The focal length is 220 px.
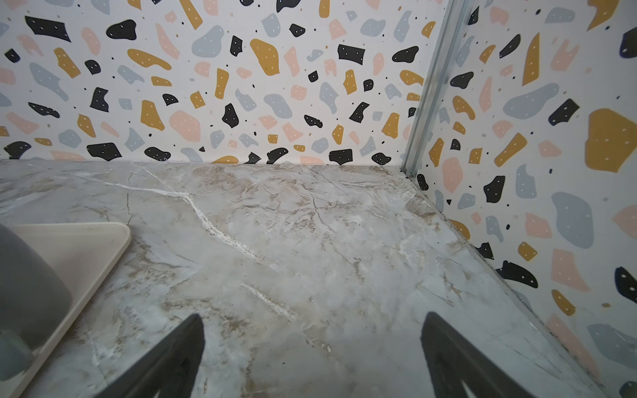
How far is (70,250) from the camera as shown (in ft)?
0.829

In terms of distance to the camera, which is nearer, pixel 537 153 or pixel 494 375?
pixel 494 375

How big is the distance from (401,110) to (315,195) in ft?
0.875

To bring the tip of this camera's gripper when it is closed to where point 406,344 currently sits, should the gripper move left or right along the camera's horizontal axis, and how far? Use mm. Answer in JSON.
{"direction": "right", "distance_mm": 83}

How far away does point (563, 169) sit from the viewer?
10.38 inches

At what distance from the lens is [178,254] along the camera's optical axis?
0.263m

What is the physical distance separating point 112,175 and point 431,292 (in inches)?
20.41

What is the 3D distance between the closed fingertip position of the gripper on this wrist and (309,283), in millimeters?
154

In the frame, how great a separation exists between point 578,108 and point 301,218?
1.152 ft

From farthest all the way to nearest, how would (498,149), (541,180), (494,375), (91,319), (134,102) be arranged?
(134,102)
(498,149)
(541,180)
(91,319)
(494,375)

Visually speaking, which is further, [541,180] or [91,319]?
[541,180]

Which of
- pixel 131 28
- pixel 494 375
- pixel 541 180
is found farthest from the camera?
pixel 131 28

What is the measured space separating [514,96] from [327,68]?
29.7 centimetres

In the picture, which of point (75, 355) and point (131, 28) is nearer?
point (75, 355)

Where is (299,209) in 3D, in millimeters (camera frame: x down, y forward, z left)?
(17, 351, 22)

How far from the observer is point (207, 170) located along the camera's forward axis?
1.397ft

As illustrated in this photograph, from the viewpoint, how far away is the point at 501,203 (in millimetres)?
335

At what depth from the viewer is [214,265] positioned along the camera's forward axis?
0.254 m

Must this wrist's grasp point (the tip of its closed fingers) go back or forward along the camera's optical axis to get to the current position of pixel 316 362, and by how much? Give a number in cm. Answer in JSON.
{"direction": "forward", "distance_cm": 9.0}

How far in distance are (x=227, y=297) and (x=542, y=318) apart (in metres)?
0.386

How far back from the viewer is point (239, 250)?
0.275 meters

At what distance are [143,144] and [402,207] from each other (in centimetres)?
51.8

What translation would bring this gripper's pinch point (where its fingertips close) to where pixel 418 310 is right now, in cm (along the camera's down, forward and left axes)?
(5.8, 13.4, -10.8)

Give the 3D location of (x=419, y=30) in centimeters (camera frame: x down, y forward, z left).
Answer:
(-28.5, 40.6, -19.2)

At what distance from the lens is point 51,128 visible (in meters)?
0.423

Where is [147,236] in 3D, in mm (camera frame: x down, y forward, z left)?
(46, 282, 211)

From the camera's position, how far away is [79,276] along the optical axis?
0.749ft
